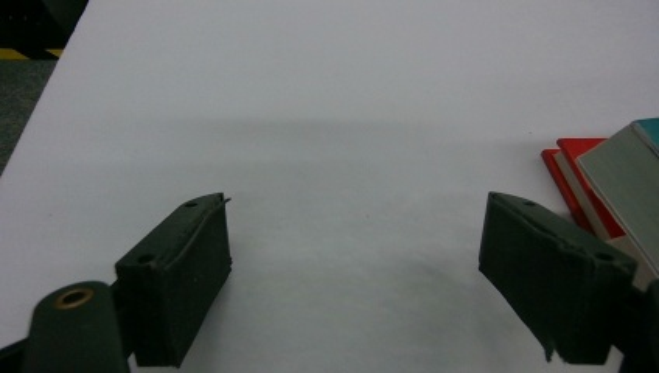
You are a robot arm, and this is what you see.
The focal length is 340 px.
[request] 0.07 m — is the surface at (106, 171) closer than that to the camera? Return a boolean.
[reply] False
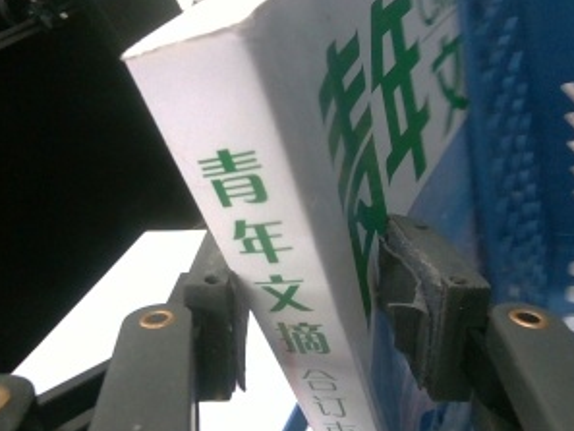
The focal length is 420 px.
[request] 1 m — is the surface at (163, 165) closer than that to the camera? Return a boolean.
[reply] False
